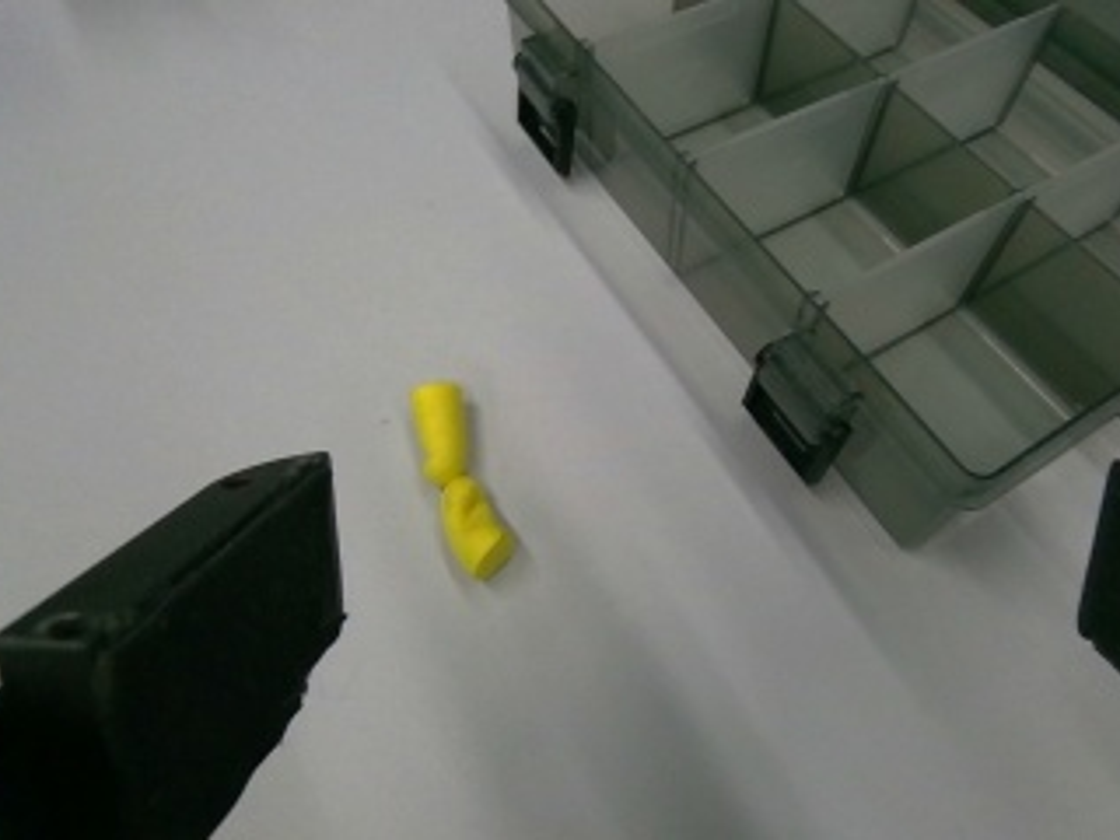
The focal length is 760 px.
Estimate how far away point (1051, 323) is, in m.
0.18
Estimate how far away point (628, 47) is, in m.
0.20
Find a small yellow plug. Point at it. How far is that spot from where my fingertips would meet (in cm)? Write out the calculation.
Where the fingertips would meet: pixel (692, 464), depth ≈ 11.2 cm
Small yellow plug: pixel (481, 540), depth ≈ 16.5 cm
Ahead = object depth − fingertip depth = 16.5 − 11.2 = 5.3 cm
Right of the fingertips ≈ -4.1 cm
Down from the fingertips ≈ 2.0 cm
Straight-line distance = √(ahead² + right² + down²) = √(5.3² + (-4.1)² + 2.0²) = 7.0 cm
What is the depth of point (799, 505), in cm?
18.0
